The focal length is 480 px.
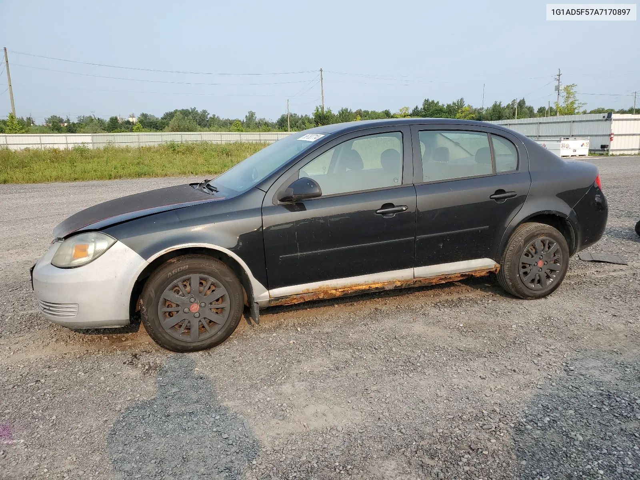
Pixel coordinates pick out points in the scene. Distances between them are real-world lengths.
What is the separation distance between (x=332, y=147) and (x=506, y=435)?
99.6 inches

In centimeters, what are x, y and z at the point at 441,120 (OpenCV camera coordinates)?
(113, -111, 451)

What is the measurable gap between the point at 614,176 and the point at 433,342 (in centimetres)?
1480

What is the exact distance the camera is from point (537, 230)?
4.53 m

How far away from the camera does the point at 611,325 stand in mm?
4094

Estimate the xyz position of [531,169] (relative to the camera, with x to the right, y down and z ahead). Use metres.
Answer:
(2.02, -0.68, 4.62)

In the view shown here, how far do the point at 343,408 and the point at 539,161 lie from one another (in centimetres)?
316

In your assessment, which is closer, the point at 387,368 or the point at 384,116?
the point at 387,368

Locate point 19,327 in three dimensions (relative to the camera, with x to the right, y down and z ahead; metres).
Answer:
(-2.66, 0.77, 4.29)

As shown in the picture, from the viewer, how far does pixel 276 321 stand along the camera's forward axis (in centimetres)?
436

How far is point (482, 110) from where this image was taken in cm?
6750

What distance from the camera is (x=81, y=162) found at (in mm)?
22797

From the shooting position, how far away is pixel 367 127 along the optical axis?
429cm

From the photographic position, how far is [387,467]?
2.45 meters

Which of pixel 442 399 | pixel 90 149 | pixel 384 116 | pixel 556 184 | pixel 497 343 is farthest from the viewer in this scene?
pixel 384 116

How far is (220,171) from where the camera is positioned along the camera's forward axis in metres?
21.0

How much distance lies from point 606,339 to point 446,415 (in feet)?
5.93

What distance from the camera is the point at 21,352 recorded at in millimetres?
3826

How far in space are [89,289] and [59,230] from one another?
2.42 feet

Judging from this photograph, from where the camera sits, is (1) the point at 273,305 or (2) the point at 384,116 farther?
(2) the point at 384,116

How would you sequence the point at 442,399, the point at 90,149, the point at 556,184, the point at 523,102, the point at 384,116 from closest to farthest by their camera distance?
the point at 442,399 < the point at 556,184 < the point at 90,149 < the point at 384,116 < the point at 523,102

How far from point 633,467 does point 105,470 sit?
264 centimetres

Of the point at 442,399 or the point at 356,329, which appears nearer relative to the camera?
the point at 442,399
